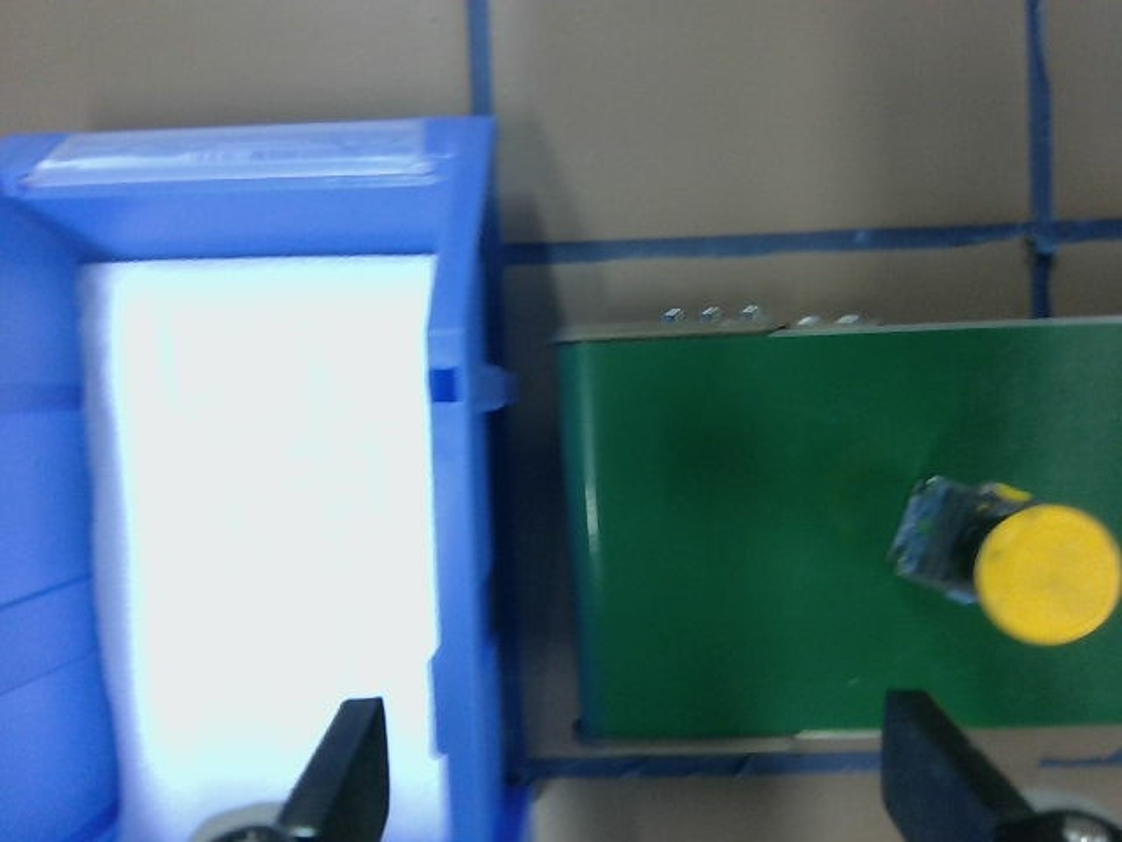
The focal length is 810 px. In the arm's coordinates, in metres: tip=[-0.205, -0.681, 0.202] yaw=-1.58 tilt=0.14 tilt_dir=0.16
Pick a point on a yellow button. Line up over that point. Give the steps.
Yellow button: at (1045, 570)
Where the gripper would land: (612, 588)
Gap right in the picture ≈ 0.125 m
Gap up in the picture ≈ 0.013 m
Picture right, in the arm's axes = (cos(yaw), sin(yaw)) = (cos(-1.58), sin(-1.58)) = (-0.009, -1.000)
Picture up, in the arm's axes = (-sin(yaw), cos(yaw)) = (1.000, -0.009)
Move = gap right * picture right + gap up * picture up = 0.125 * (-0.009, -1.000) + 0.013 * (1.000, -0.009) = (0.012, -0.125) m
New position = tip + move = (-0.205, -0.681) + (0.012, -0.125) = (-0.193, -0.806) m
Distance to move = sqrt(0.012^2 + (-0.125)^2) = 0.126 m
Lined up before moving (within 0.02 m)? 0.126 >= 0.02, so no
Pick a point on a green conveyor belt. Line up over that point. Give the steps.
Green conveyor belt: at (745, 469)
Where the gripper would land: (612, 588)
Gap right in the picture ≈ 0.050 m
Gap up in the picture ≈ 0.042 m
Picture right, in the arm's axes = (cos(yaw), sin(yaw)) = (cos(-1.58), sin(-1.58)) = (-0.009, -1.000)
Picture up, in the arm's axes = (-sin(yaw), cos(yaw)) = (1.000, -0.009)
Move = gap right * picture right + gap up * picture up = 0.050 * (-0.009, -1.000) + 0.042 * (1.000, -0.009) = (0.042, -0.050) m
New position = tip + move = (-0.205, -0.681) + (0.042, -0.050) = (-0.163, -0.731) m
Distance to move = sqrt(0.042^2 + (-0.050)^2) = 0.065 m
Lined up before moving (within 0.02 m)? 0.065 >= 0.02, so no
